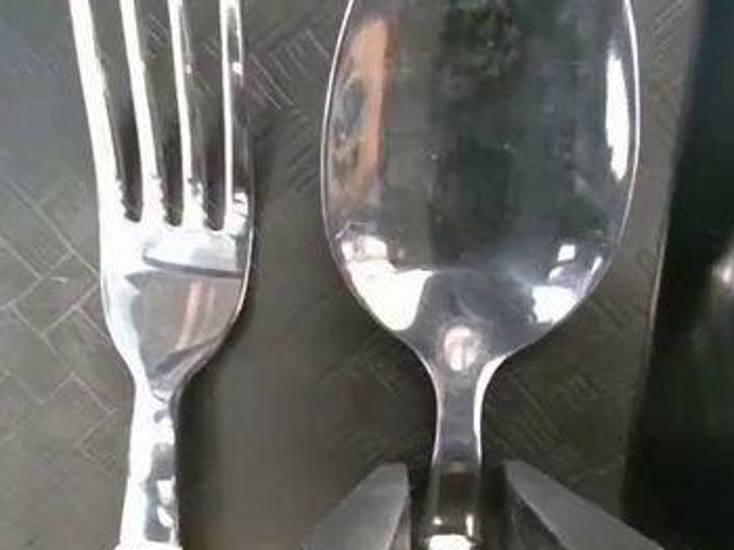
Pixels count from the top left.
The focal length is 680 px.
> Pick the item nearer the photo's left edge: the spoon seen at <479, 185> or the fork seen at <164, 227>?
the fork
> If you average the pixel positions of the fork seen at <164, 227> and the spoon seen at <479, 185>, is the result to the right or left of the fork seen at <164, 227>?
right
